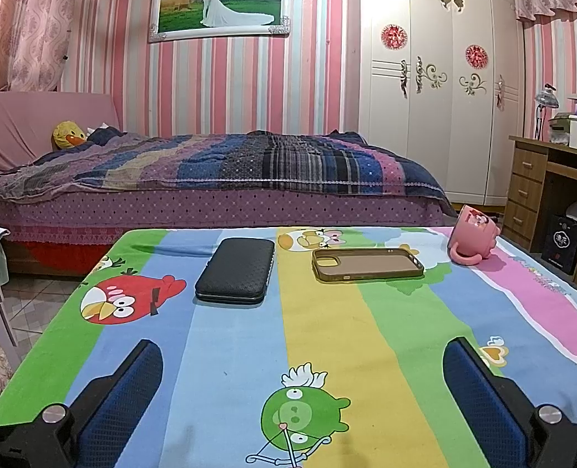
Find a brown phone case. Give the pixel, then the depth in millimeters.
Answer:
(368, 265), 465 millimeters

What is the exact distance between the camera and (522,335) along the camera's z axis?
30.0cm

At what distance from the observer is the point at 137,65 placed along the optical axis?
281.7cm

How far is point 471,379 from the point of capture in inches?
3.31

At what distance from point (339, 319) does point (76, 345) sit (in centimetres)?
27.4

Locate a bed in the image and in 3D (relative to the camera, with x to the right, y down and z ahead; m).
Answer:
[212, 172], at (-0.279, -0.227, 1.231)

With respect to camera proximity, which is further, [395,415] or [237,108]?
[237,108]

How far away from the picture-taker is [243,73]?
2908 millimetres

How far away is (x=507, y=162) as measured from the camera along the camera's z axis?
8.435ft

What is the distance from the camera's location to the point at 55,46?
181.9cm

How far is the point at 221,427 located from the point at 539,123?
2989mm

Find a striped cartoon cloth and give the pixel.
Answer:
(334,338)

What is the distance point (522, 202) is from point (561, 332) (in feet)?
7.062

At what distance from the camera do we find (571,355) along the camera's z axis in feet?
0.834

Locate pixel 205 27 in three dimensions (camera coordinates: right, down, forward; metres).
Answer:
(-0.796, -1.946, 2.737)

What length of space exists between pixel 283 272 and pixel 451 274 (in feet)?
0.774

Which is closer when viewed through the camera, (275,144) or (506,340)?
(506,340)

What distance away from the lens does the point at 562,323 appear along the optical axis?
309 millimetres

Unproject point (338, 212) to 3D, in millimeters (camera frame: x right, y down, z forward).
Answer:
(179, -78, 1219)

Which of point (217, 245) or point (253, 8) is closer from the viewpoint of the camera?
point (217, 245)

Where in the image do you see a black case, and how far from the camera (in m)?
[236,270], 0.420 m
